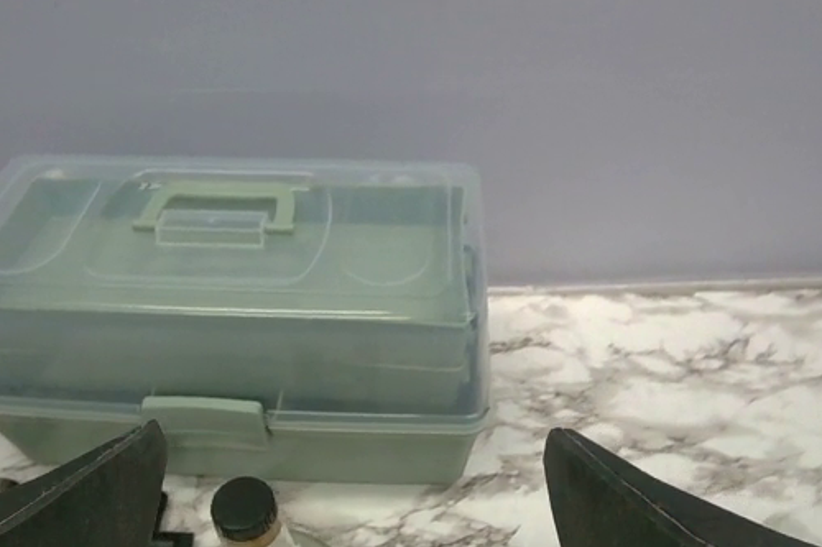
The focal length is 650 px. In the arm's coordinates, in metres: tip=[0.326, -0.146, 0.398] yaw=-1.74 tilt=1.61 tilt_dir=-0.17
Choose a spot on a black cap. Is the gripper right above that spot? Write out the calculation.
Black cap: at (244, 510)
Where the gripper would land: below the picture
Offset right in the picture ≈ -0.055 m
Offset up in the picture ≈ 0.055 m
Picture right, in the arm's axes = (cos(yaw), sin(yaw)) = (cos(-1.74), sin(-1.74)) = (-0.168, -0.986)
Picture up, in the arm's axes = (-sin(yaw), cos(yaw)) = (0.986, -0.168)
Move = offset right × picture right + offset up × picture up = -0.055 × (-0.168, -0.986) + 0.055 × (0.986, -0.168) = (0.063, 0.045) m
Target = tip + move = (0.326, -0.146) + (0.063, 0.045) = (0.389, -0.101) m
Distance to move = √(0.063² + 0.045²) = 0.077 m
Lined up (within 0.02 m)? 0.077 ≥ 0.02, so no
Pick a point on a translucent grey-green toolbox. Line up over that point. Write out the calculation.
Translucent grey-green toolbox: at (285, 311)
Where the gripper would land: below the picture
Offset right in the picture ≈ -0.059 m
Offset up in the picture ≈ 0.225 m
Picture right, in the arm's axes = (cos(yaw), sin(yaw)) = (cos(-1.74), sin(-1.74)) = (-0.168, -0.986)
Picture up, in the arm's axes = (-sin(yaw), cos(yaw)) = (0.986, -0.168)
Move = offset right × picture right + offset up × picture up = -0.059 × (-0.168, -0.986) + 0.225 × (0.986, -0.168) = (0.232, 0.020) m
Target = tip + move = (0.326, -0.146) + (0.232, 0.020) = (0.558, -0.126) m
Distance to move = √(0.232² + 0.020²) = 0.233 m
Lined up to begin with (within 0.02 m)? 0.233 ≥ 0.02, so no
